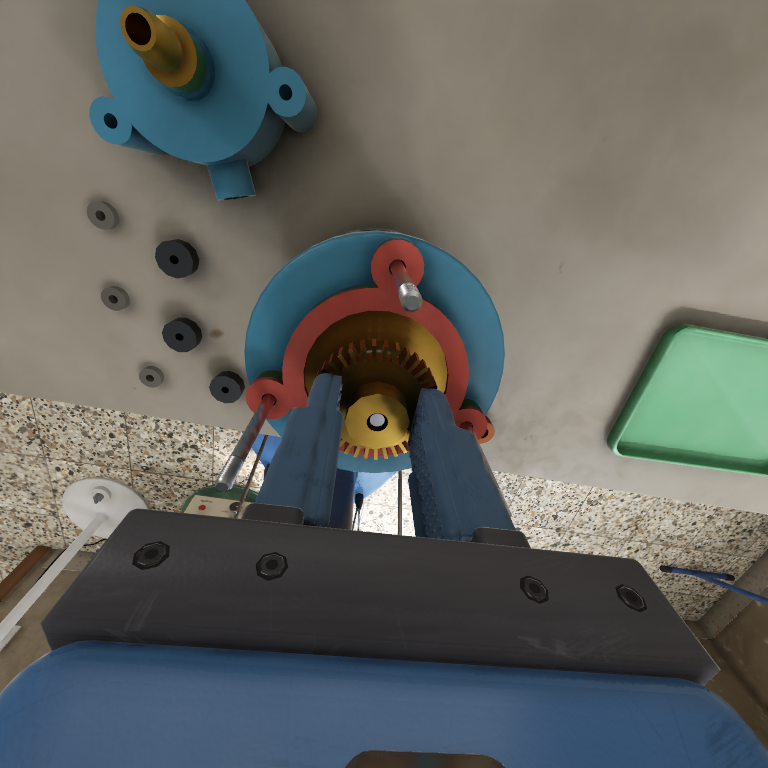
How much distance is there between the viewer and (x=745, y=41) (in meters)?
0.24

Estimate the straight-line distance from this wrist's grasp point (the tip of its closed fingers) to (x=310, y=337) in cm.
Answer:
4.7

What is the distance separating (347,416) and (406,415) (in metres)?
0.02

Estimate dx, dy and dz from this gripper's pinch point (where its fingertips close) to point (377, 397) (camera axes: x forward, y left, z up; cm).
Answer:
(-1.4, -0.1, 0.6)

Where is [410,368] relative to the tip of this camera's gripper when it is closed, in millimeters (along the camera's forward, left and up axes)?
(-6, -14, 18)

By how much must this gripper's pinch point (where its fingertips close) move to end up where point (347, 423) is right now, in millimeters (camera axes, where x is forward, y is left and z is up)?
(-9, 11, -5)

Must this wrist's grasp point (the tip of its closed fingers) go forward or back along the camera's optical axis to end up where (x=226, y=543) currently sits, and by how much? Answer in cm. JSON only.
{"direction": "back", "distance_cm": 9.5}

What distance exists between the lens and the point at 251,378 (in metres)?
0.19

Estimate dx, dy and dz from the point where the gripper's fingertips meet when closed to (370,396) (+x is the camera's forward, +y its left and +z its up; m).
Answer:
(-0.014, 0.002, 0.006)

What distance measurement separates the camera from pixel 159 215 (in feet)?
0.90

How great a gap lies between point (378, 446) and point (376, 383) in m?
0.03

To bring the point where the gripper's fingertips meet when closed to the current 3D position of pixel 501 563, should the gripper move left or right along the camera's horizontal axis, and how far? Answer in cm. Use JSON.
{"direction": "right", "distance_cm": 2.4}

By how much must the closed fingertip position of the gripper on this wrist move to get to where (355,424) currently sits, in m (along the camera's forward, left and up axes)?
(-0.009, 0.008, -0.005)

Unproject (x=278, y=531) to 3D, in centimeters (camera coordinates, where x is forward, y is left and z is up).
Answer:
(6.2, 1.8, -2.5)

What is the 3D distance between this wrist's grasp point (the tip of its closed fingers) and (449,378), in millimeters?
46

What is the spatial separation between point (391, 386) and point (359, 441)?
2.6 cm

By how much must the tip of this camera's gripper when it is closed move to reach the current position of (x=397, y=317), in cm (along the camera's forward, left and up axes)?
(1.4, -0.9, 4.2)

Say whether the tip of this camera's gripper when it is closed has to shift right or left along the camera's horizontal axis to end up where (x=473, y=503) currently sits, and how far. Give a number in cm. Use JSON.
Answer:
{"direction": "right", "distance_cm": 2.6}

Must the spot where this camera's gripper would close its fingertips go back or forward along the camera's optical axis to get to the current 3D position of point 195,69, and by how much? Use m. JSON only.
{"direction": "forward", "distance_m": 0.032}

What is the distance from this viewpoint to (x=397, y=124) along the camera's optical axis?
25.2 cm
